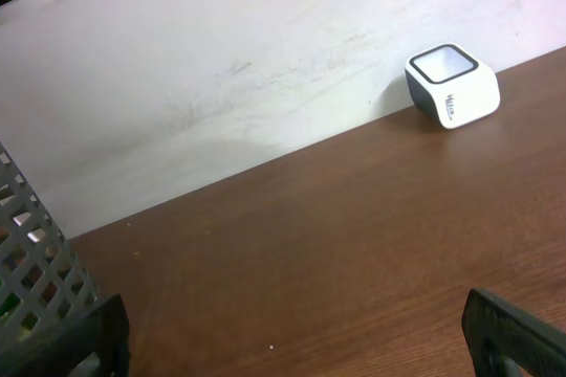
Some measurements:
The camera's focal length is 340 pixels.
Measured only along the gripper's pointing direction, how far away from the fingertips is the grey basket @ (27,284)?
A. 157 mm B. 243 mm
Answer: A
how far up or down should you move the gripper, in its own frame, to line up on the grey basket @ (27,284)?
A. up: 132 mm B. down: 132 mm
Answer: B
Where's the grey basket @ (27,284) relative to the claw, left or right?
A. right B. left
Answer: B
